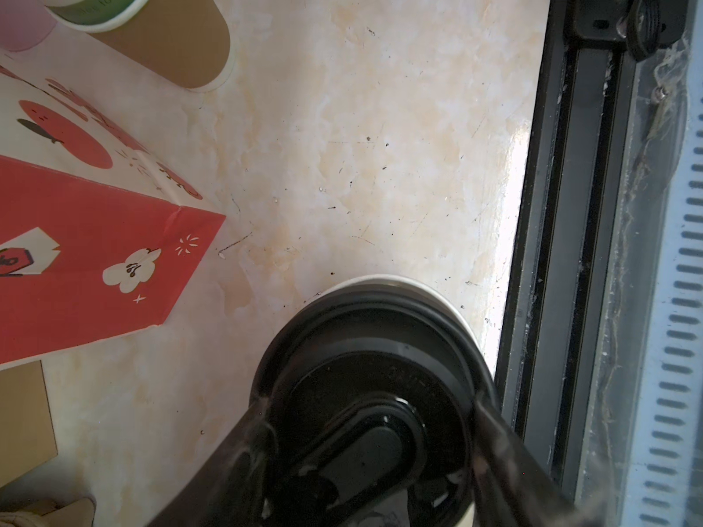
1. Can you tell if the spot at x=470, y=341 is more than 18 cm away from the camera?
no
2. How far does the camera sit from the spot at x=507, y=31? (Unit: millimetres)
213 mm
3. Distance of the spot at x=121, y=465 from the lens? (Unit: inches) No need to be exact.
11 in
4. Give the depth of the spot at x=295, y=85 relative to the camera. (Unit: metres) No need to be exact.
0.24 m
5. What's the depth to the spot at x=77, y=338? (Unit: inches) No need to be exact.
8 in
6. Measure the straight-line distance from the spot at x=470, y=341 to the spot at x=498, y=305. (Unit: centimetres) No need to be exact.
14 cm
